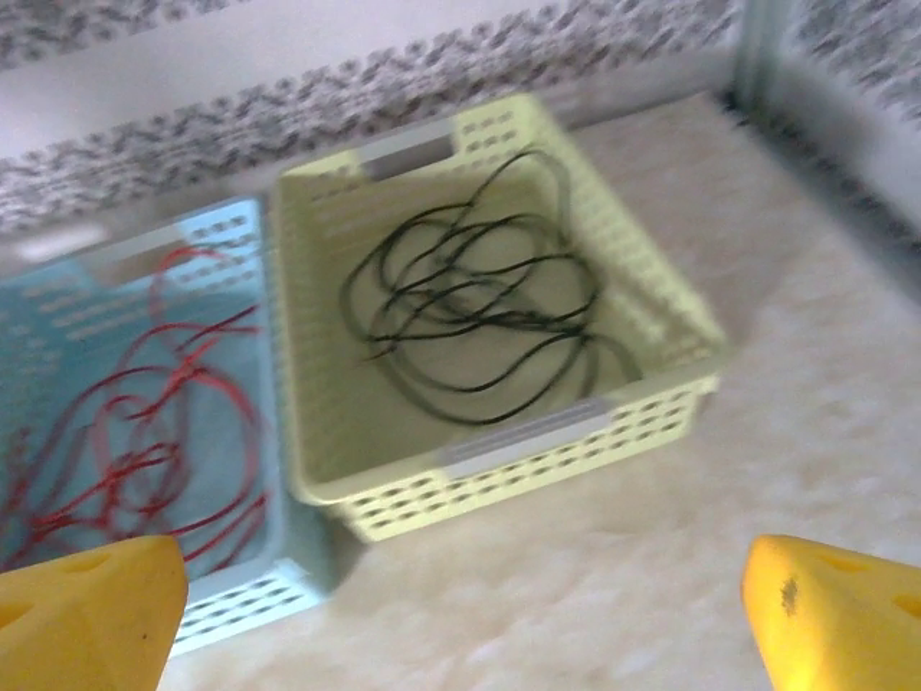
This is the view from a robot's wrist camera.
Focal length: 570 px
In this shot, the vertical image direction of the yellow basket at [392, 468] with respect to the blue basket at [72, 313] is down.
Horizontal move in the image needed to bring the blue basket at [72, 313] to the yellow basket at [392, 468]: right.
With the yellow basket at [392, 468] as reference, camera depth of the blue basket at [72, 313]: farther.
